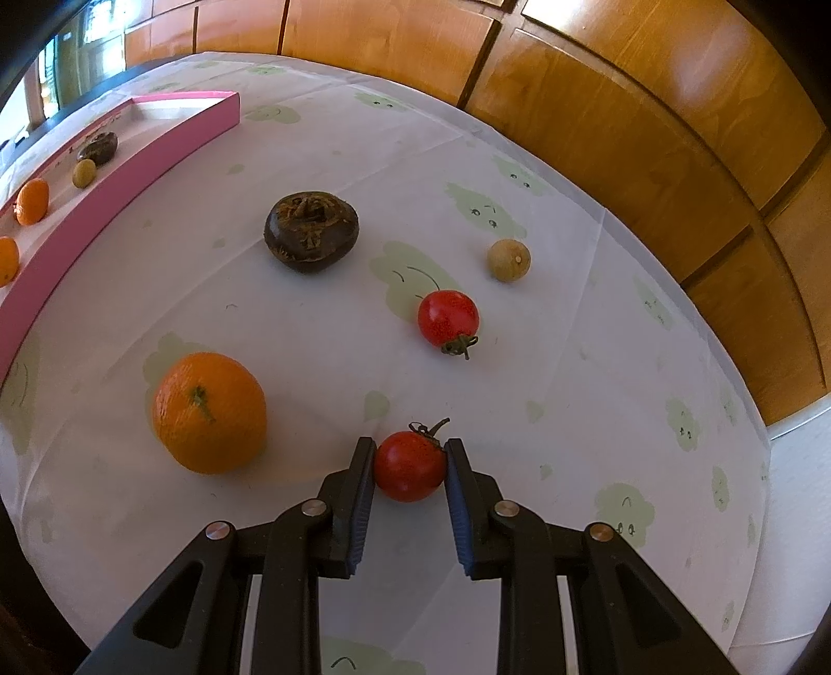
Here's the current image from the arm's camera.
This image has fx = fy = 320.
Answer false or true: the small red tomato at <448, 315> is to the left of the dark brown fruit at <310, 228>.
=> false
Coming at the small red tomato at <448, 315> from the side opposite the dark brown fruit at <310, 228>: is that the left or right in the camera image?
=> right
